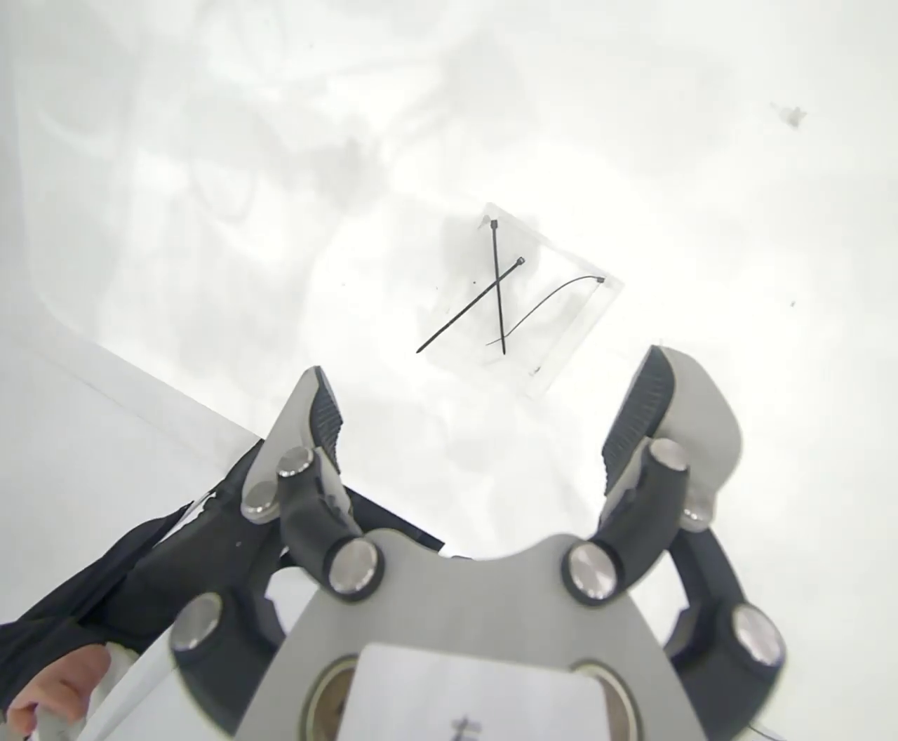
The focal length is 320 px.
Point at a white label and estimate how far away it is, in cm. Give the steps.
Position in the image: (407, 693)
Edges: (350, 692), (602, 692)
Apparent size = 602 - 350 = 252 px
Real size: about 3.7 cm
Distance from the camera = focal length * real size / apparent size = 320 * 3.7 / 252 = 4.7 cm
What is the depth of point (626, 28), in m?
0.18
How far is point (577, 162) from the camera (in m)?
0.20
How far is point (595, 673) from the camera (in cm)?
4.8
